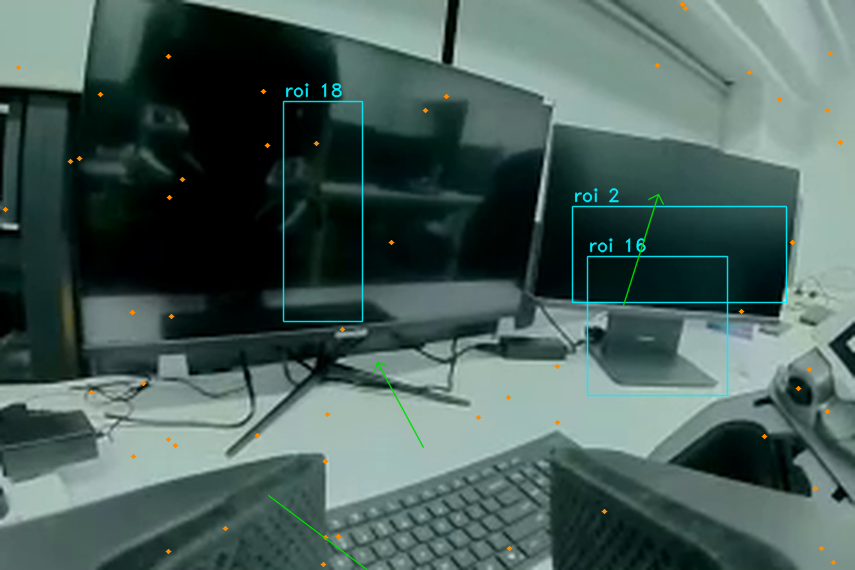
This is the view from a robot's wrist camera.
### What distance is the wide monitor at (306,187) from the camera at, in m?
It's about 0.483m away.

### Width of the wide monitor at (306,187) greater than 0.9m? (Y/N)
N

